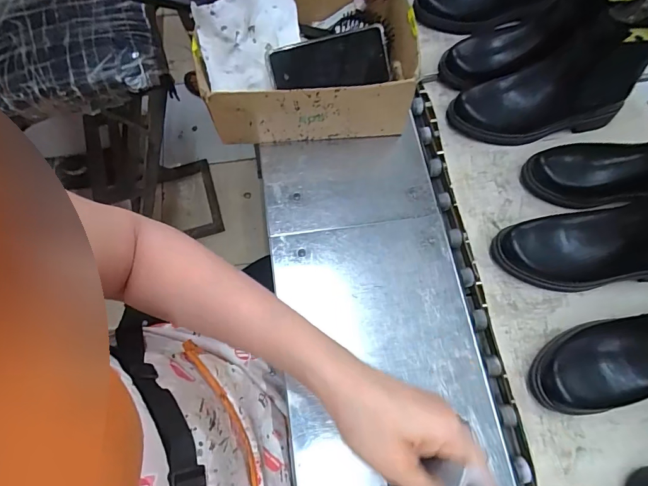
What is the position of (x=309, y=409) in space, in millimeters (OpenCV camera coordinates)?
(-33, 363, 877)

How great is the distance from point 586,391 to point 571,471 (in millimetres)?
95

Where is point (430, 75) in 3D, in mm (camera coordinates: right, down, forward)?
(170, -271, 674)

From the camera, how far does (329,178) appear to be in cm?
57.1

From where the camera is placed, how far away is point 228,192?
4.499 ft

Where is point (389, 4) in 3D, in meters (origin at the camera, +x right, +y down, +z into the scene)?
(0.092, -0.339, 0.590)

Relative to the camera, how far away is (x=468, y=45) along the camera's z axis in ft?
2.152

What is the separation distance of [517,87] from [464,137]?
93mm

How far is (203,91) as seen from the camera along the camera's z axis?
497 mm

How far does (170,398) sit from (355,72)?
48.1 cm

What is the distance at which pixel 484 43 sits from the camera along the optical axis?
0.645 metres

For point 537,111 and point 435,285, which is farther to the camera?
point 537,111

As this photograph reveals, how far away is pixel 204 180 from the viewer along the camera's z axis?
54.16 inches

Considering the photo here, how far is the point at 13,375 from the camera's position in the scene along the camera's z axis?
178mm

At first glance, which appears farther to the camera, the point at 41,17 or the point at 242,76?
the point at 41,17

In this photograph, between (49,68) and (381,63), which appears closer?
(381,63)

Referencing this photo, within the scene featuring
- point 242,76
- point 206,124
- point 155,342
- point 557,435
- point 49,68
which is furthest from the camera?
point 206,124

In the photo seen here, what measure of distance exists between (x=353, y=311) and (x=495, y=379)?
200 millimetres

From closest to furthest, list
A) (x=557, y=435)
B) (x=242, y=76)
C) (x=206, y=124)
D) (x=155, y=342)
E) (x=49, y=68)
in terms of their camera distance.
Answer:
(x=155, y=342), (x=557, y=435), (x=242, y=76), (x=49, y=68), (x=206, y=124)

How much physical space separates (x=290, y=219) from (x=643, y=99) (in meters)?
0.594

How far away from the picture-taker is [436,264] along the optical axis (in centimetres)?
52.2

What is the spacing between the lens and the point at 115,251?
0.325m

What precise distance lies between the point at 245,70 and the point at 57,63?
0.364m
